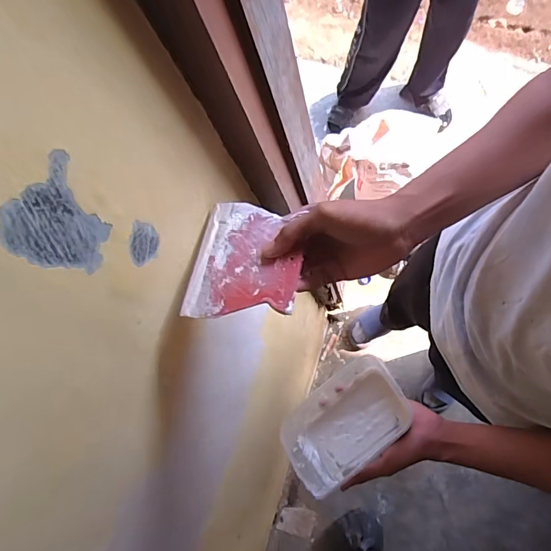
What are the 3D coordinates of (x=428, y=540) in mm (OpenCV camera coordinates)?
(500, 872, 1192)

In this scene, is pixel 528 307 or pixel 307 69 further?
pixel 307 69

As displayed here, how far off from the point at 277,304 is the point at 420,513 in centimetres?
127.0

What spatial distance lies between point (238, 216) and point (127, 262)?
0.12 metres

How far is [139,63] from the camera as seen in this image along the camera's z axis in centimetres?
31.2

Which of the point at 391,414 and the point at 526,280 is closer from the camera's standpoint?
the point at 526,280

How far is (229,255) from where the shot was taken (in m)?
0.40

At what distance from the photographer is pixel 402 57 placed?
1.69 meters

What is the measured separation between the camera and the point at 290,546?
128.8cm

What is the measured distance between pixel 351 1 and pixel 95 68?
6.536 ft

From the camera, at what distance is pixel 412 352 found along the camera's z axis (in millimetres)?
1344

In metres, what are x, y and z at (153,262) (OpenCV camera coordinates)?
(-0.096, -0.008, 0.365)

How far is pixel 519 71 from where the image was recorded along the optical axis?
1731 millimetres

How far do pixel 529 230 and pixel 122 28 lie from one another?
0.33m

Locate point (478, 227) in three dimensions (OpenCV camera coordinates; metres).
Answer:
(0.238, -0.055, 0.451)

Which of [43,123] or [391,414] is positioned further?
[391,414]

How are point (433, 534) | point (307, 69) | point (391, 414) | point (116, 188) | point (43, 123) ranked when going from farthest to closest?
point (307, 69)
point (433, 534)
point (391, 414)
point (116, 188)
point (43, 123)

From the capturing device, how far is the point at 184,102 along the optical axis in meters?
0.37

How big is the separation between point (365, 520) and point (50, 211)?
136.0cm

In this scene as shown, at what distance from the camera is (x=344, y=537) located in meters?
1.25

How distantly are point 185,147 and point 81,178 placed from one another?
0.13 metres

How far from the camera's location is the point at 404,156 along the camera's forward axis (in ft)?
4.28

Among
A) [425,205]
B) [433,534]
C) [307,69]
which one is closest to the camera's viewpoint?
[425,205]
